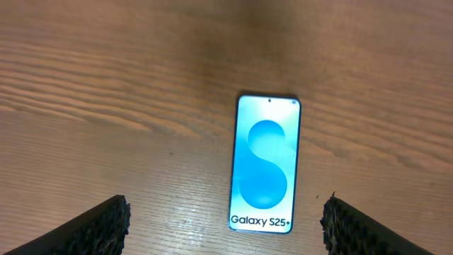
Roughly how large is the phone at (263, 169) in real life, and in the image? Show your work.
Real size ≈ 15.8 cm
Edge pixels: (259, 232), (269, 96)
Apparent size = √((269 − 259)² + (232 − 96)²) = 136 px
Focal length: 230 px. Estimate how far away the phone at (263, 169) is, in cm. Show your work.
Distance = focal length × real size / apparent size = 230 × 15.8 / 136 = 26.7 cm
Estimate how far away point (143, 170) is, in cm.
27.3
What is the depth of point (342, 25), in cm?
28.5
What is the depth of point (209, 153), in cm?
27.5
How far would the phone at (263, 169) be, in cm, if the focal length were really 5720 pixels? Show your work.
Distance = focal length × real size / apparent size = 5720 × 15.8 / 136 = 664.5 cm
